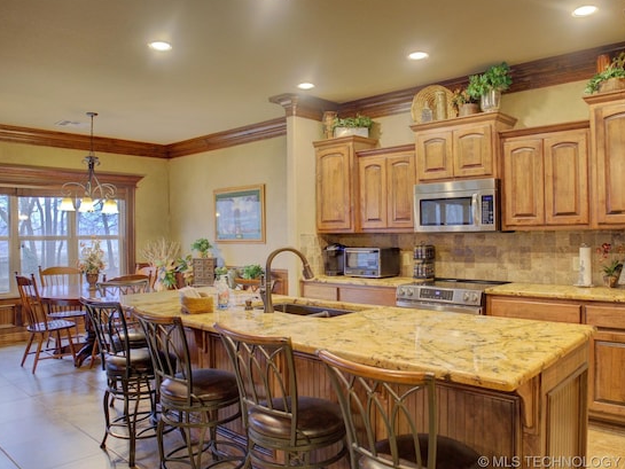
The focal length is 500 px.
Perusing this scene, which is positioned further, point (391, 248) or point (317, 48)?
point (391, 248)

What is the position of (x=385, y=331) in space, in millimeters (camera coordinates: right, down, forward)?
(333, 441, 2252)

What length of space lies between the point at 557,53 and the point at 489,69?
0.53 m

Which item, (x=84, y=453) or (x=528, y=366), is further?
(x=84, y=453)

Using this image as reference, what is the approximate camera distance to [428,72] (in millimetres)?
4345

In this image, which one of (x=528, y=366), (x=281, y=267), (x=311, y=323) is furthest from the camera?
(x=281, y=267)

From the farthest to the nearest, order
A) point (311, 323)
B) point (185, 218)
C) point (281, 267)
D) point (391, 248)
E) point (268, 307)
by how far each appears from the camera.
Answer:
point (185, 218), point (281, 267), point (391, 248), point (268, 307), point (311, 323)

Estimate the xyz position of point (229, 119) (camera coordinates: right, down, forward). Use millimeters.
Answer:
(-1015, -1412, 6145)

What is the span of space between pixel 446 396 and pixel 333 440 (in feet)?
1.59

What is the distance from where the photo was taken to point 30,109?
545 cm

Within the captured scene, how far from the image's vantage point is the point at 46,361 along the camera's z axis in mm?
5461

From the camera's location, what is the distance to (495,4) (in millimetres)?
3039

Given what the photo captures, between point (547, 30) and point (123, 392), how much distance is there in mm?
3681

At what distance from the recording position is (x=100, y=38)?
350 cm

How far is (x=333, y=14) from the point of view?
315cm

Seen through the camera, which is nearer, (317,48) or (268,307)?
(268,307)

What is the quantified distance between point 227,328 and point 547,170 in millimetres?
2907

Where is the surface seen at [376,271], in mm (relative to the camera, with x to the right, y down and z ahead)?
(624, 356, 4829)

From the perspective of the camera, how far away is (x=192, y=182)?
7.61 m

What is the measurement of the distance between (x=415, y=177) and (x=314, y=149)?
123 centimetres

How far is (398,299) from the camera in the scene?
432 cm

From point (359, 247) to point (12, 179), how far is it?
15.0 feet

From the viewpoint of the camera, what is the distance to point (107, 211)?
5.82m
